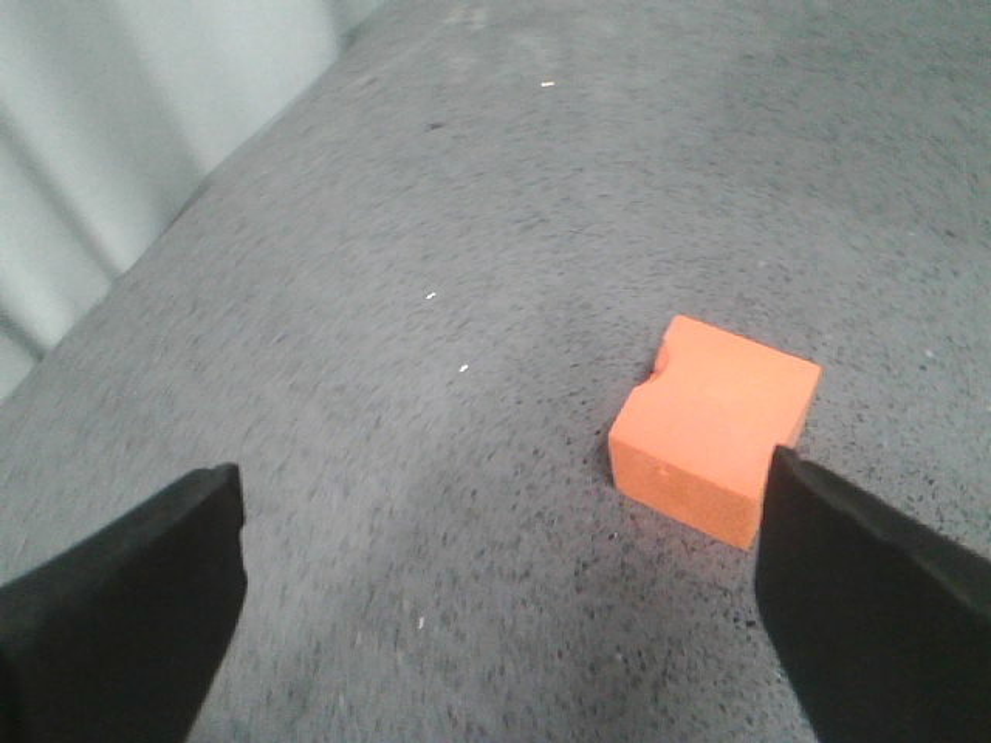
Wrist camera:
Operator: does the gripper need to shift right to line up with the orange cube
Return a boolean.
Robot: True
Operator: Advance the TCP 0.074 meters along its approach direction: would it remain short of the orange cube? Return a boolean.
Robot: True
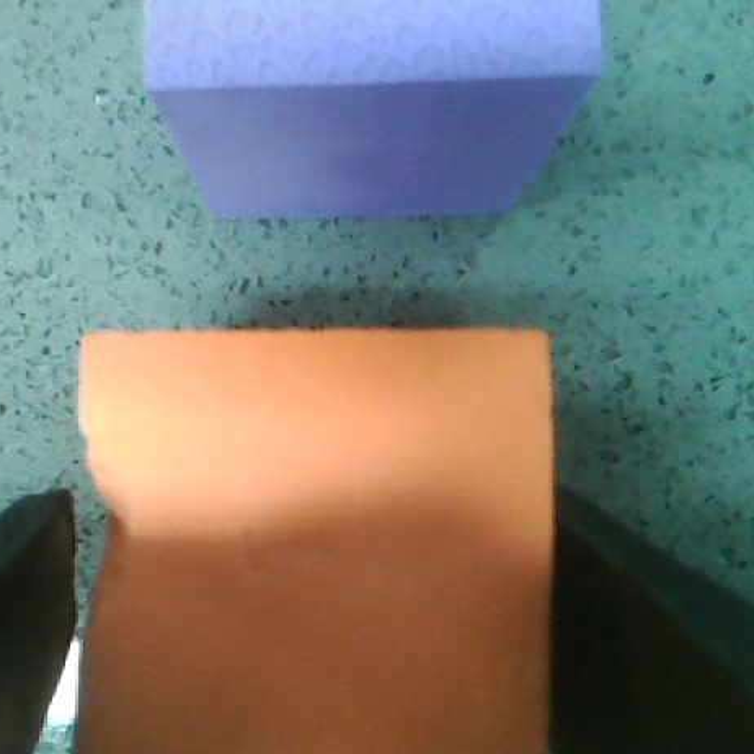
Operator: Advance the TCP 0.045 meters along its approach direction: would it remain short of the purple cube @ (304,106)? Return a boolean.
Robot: False
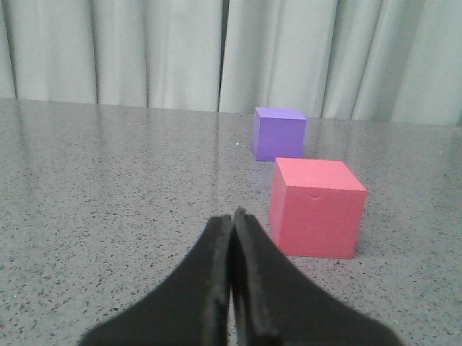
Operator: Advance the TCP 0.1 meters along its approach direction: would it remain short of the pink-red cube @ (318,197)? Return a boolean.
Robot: True
